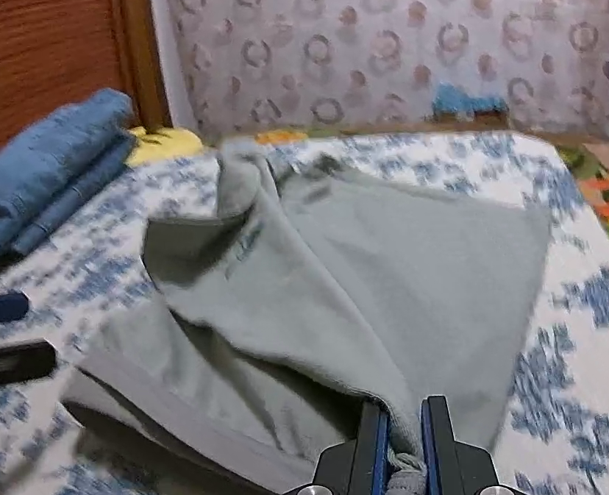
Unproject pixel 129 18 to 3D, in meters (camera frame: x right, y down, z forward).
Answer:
(-0.588, -0.725, 1.265)

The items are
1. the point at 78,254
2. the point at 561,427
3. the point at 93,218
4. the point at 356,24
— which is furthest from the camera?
the point at 356,24

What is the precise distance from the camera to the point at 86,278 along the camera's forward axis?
0.319 metres

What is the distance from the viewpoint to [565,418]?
0.139m

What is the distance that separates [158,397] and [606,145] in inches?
60.95

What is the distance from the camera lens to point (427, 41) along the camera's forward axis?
72.83 inches

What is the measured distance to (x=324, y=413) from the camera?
0.448ft

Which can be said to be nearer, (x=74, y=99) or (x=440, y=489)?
(x=440, y=489)

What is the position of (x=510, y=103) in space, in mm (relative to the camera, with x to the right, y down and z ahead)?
(886, -668, 1848)

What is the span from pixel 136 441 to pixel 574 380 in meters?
0.175

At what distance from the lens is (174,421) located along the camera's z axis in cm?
13.9

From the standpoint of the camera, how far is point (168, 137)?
135.0 cm

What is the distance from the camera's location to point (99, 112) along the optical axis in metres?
0.509

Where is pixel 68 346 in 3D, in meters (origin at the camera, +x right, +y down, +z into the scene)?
(-0.146, 0.054, 0.249)

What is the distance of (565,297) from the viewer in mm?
196

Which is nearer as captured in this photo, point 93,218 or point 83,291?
point 83,291

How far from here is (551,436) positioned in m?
0.134

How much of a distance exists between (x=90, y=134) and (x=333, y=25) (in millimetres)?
1736

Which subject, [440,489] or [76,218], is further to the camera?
[76,218]

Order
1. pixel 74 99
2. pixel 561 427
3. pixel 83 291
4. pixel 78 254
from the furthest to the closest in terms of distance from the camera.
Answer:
pixel 74 99, pixel 78 254, pixel 83 291, pixel 561 427

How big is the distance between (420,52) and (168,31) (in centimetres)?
126.6

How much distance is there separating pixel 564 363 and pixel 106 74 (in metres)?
1.417

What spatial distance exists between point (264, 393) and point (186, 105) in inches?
94.35
